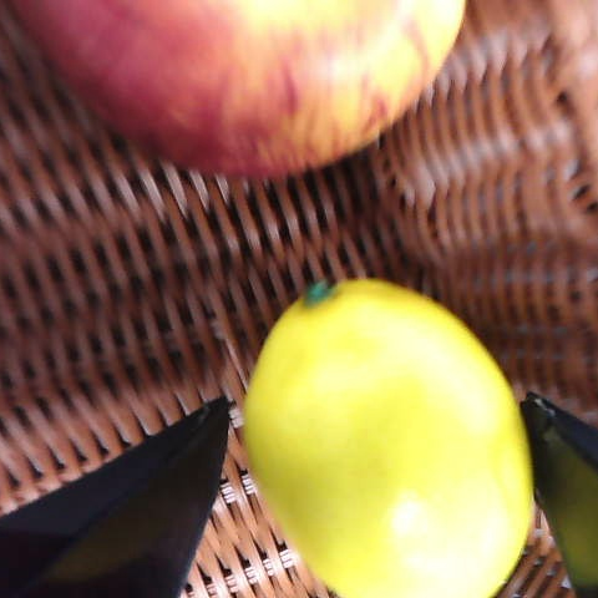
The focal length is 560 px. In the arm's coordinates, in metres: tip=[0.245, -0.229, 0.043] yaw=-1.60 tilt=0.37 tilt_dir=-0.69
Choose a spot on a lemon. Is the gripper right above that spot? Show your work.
Lemon: at (386, 441)
Going straight down, the gripper lands at: (376, 414)
Error right in the picture ≈ -0.005 m
Error up in the picture ≈ 0.003 m
Picture right, in the arm's axes = (cos(yaw), sin(yaw)) = (cos(-1.60), sin(-1.60)) = (-0.029, -1.000)
Picture up, in the arm's axes = (-sin(yaw), cos(yaw)) = (1.000, -0.029)
Move = error right × picture right + error up × picture up = -0.005 × (-0.029, -1.000) + 0.003 × (1.000, -0.029) = (0.003, 0.005) m
Target = tip + move = (0.245, -0.229) + (0.003, 0.005) = (0.248, -0.224) m
Distance to move = √(0.003² + 0.005²) = 0.006 m
Lined up (within 0.02 m)? 0.006 < 0.02, so yes
